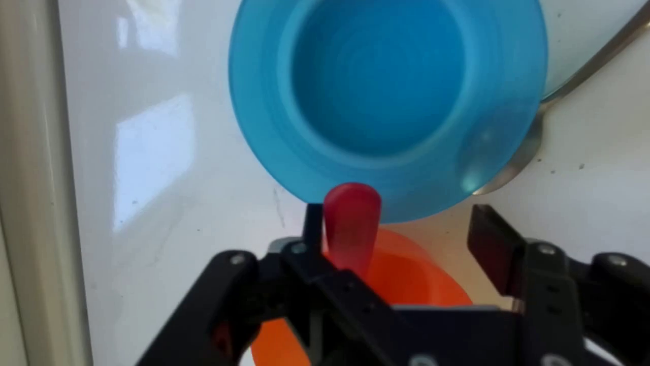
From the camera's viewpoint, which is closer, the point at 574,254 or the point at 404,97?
the point at 404,97

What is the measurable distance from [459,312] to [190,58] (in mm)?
170

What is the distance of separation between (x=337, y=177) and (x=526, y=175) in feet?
0.330

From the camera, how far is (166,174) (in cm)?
21.3

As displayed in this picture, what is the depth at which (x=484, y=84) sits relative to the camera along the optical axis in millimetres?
170

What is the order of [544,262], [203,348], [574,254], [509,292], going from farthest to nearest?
[574,254] → [509,292] → [544,262] → [203,348]

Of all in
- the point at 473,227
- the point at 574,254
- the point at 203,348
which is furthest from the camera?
the point at 574,254

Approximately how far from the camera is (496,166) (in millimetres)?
167

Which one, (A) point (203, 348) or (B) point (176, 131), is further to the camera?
(B) point (176, 131)

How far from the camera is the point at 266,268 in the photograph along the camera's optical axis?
0.389 ft

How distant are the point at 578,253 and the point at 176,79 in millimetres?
240

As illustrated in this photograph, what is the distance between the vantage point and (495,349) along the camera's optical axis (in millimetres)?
83

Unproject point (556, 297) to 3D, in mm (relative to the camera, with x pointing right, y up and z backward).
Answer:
(56, -28, -91)

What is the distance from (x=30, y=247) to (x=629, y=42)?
13.34 inches

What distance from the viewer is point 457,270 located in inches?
8.71

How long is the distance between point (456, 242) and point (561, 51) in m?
0.110

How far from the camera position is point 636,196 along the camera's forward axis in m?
0.196

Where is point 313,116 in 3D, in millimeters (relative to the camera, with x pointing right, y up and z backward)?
(-7, 35, -189)

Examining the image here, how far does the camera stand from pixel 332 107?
0.619 ft

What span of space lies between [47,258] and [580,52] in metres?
0.318

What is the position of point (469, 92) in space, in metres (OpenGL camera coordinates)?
(0.067, 0.044, -0.176)

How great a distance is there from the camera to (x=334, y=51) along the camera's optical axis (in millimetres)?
179

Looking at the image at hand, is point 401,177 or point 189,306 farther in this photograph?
point 401,177
